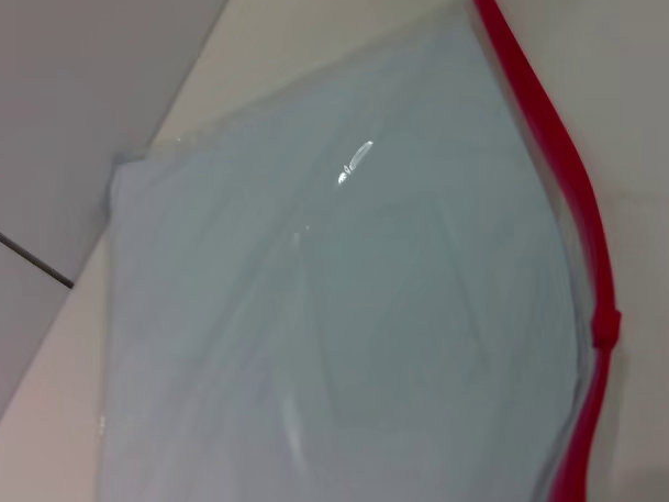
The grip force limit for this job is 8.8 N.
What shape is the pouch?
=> It looks roughly rectangular and flat, with one edge bowed outward.
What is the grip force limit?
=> The grip force limit is 8.8 N.
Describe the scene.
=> A clear plastic pouch with a coloured zip edge lies on a pale surface. Something flat and pale, like paper, seems to fill it. A grey surface with a dark line shows at the upper left.
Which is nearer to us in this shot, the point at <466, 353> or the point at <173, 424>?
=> point at <466, 353>
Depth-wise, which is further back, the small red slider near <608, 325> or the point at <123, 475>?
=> point at <123, 475>
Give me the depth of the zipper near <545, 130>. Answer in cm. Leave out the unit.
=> 27
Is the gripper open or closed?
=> Can't tell; no gripper is visible.
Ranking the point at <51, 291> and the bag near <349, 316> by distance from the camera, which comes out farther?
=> point at <51, 291>
